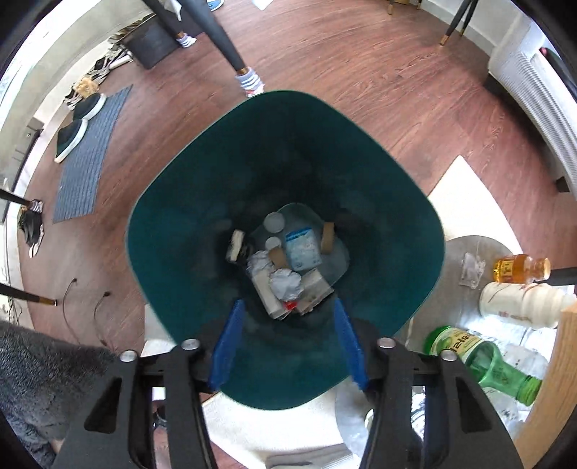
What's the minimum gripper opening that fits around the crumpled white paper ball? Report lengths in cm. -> Approx. 4.8 centimeters.
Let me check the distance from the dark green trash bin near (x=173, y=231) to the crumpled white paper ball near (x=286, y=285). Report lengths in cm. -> Approx. 18.7 centimeters.
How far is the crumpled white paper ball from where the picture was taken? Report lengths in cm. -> Approx. 34.0 centimeters.
